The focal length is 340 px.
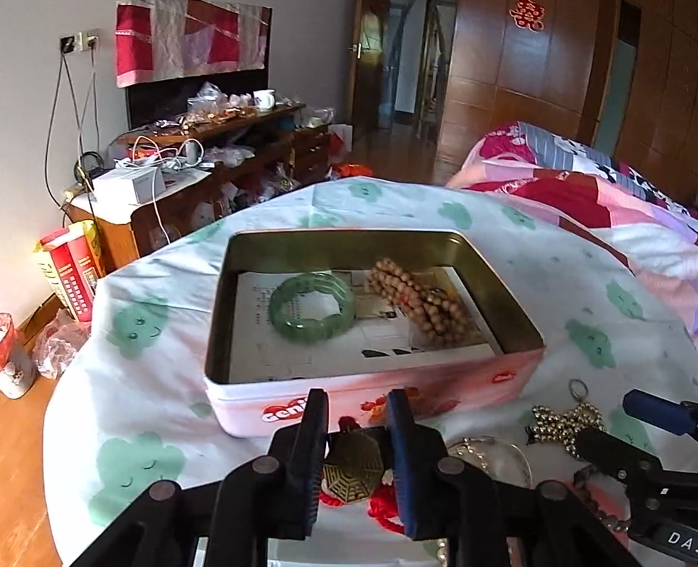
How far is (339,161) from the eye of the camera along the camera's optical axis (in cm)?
254.6

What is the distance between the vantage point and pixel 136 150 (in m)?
1.092

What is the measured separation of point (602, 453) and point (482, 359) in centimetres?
8.7

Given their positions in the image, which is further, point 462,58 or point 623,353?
point 462,58

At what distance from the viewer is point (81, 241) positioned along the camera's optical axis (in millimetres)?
882

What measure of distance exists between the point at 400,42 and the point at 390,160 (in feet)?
7.430

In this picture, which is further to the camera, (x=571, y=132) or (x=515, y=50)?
(x=571, y=132)

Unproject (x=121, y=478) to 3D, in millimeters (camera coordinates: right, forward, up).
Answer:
(-120, 127, -98)

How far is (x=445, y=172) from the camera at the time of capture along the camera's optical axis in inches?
111.02

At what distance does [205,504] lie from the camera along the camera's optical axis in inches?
2.54

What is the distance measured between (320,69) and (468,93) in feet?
4.128

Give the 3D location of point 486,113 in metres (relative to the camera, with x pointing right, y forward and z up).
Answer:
(1.164, 2.535, 1.493)

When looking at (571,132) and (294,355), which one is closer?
(294,355)

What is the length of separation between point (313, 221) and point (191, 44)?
1328 millimetres

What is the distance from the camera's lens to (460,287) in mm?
293

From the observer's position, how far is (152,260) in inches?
11.54

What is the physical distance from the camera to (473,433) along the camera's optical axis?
0.598ft
